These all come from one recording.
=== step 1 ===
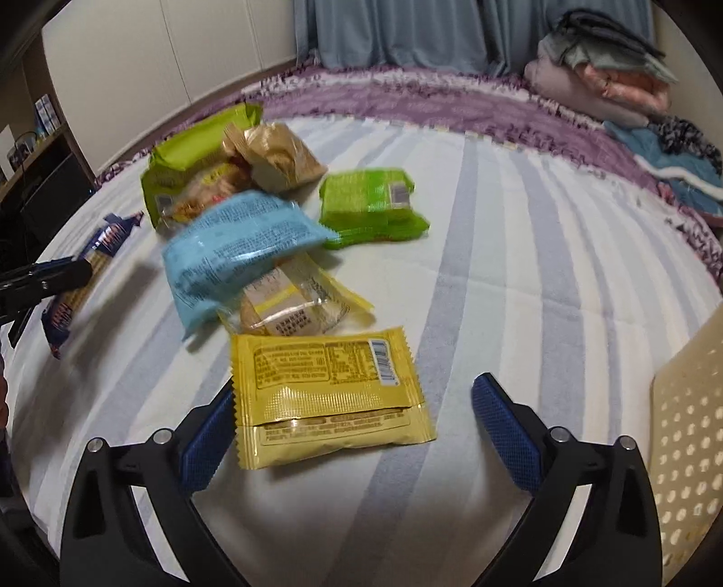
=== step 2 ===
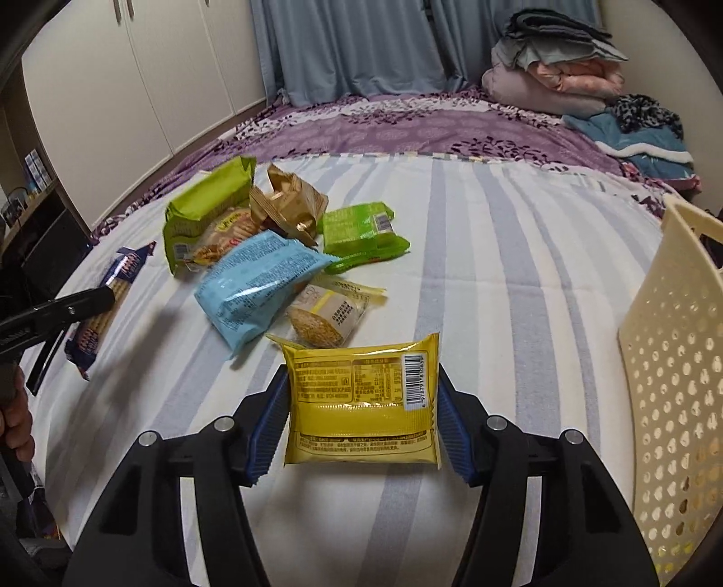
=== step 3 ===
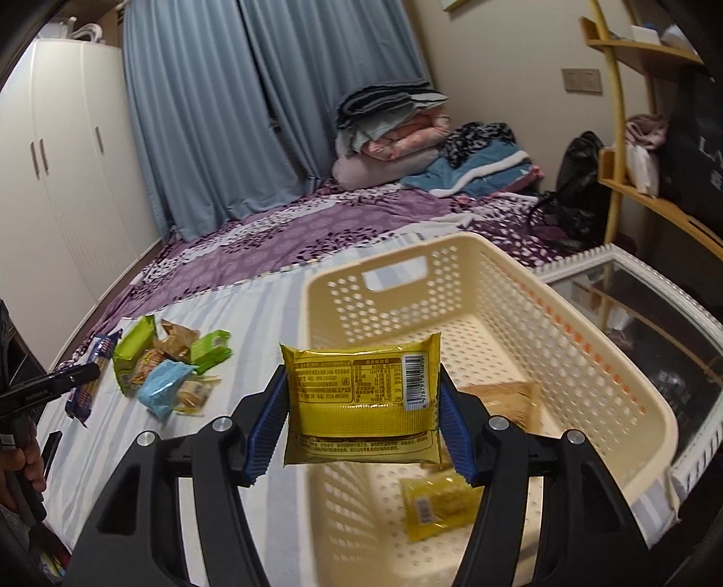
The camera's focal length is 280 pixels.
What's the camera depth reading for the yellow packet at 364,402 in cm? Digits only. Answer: 9.9
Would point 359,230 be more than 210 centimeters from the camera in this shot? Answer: no
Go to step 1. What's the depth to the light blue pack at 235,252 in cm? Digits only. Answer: 13.4
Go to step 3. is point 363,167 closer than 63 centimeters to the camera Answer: no
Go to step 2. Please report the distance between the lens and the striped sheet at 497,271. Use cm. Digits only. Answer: 19.6
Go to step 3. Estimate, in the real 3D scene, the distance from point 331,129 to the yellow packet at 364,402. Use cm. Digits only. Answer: 172.0
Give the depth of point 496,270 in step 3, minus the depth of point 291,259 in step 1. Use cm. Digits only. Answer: 10.3
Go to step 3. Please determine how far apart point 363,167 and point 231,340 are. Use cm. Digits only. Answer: 114.2
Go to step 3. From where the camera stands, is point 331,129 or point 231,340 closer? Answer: point 231,340
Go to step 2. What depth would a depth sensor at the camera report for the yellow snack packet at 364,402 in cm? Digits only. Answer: 10.3
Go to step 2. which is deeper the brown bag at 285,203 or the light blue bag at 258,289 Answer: brown bag
